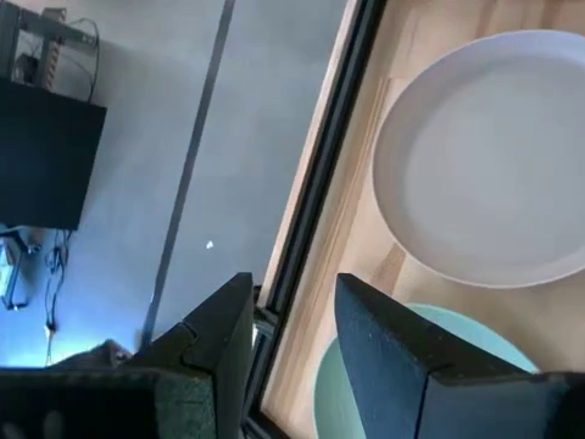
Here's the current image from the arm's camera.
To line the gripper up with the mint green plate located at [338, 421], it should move 58 millimetres to the right and 238 millimetres down.
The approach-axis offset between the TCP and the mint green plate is 180 millimetres.
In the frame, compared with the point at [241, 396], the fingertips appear higher.
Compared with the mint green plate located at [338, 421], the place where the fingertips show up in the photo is higher.
